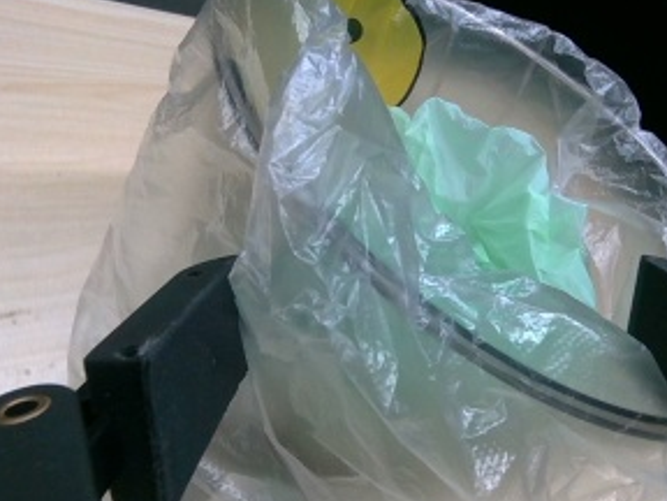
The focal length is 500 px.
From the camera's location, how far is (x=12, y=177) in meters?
0.25

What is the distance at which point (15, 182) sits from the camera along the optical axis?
252mm

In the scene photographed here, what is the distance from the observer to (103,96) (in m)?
0.32

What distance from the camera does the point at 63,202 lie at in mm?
255

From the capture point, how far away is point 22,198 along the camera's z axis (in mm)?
248

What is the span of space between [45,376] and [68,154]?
0.12m

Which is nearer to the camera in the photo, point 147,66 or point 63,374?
point 63,374

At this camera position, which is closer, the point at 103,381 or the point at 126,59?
the point at 103,381

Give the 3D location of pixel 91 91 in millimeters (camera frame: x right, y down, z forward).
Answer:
(-141, -93, 313)

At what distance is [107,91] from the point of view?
319 mm

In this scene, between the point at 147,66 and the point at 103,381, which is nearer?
the point at 103,381

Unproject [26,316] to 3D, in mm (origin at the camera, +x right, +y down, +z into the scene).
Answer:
(-121, 26, 214)

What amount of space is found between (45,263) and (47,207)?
32 mm

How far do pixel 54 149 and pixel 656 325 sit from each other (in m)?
0.28

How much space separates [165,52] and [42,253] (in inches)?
7.77

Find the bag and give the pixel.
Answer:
(367,205)

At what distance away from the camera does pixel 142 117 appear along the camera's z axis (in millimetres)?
318

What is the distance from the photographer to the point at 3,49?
0.31m
